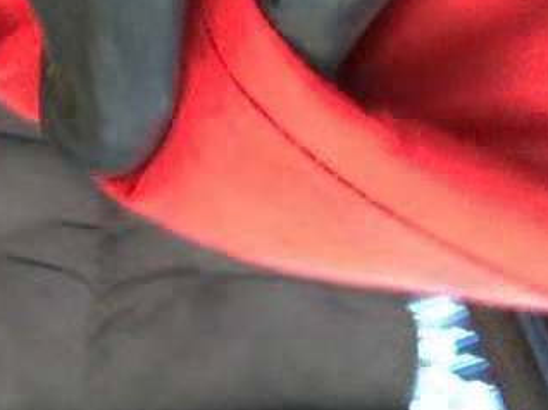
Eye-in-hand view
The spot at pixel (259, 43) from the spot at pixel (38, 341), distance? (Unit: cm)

75.9 centimeters

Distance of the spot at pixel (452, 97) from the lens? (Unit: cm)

8.6 centimeters

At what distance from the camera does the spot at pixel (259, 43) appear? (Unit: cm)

6.2 centimeters

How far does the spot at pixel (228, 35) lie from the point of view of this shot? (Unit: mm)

62 millimeters

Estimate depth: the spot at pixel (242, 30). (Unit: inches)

2.4 inches

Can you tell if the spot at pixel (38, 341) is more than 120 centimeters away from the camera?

Nope

